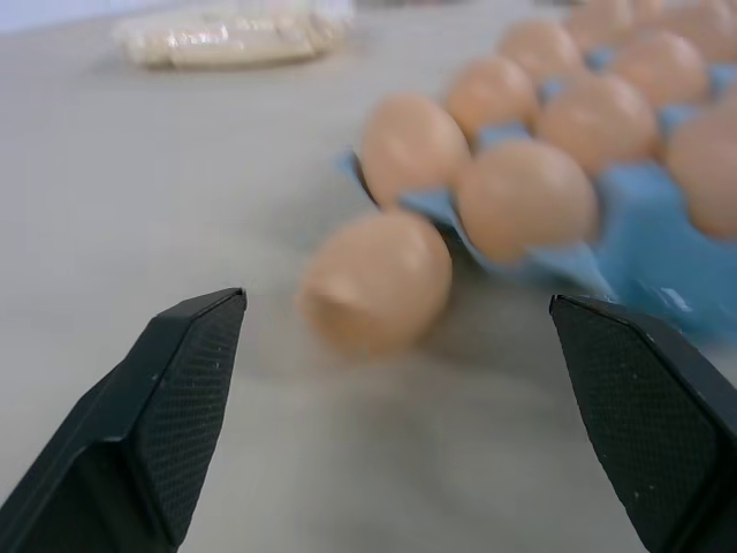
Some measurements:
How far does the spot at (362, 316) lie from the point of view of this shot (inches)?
4.4 in
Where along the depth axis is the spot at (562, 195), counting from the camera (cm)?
12.7 cm
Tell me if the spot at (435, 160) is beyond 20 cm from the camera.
nope
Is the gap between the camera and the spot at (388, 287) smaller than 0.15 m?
yep
